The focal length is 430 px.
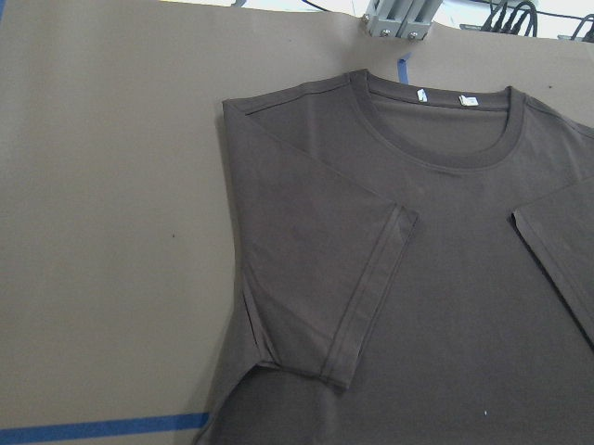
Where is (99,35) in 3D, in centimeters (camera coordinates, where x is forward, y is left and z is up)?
(41.5, 19.1, 18.3)

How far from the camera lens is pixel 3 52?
38.9cm

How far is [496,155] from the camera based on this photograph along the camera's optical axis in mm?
447

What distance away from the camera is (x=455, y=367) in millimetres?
350

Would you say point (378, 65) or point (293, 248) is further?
point (378, 65)

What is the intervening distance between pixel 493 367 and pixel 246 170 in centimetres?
26.8

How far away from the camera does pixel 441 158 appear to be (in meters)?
0.432

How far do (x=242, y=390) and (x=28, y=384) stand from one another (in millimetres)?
145

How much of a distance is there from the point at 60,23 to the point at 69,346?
0.307 m

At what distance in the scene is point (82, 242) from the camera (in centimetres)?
33.6

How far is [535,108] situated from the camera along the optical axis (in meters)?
0.481

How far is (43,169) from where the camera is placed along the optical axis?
35.3cm

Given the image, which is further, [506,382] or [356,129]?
[356,129]

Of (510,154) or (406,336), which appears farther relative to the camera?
(510,154)

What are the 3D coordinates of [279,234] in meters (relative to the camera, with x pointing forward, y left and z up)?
(0.369, 0.015, -0.008)

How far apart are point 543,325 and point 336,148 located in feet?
0.801

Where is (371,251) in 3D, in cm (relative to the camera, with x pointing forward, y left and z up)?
(37.7, -6.5, -2.3)

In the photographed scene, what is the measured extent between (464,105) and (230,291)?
32.1 centimetres

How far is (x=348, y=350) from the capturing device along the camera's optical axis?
13.38 inches

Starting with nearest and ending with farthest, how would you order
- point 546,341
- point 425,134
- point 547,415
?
point 547,415 < point 546,341 < point 425,134

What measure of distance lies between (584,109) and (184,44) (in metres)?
0.454

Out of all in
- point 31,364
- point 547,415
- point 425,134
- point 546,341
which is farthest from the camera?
point 425,134

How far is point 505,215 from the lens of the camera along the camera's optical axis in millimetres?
419
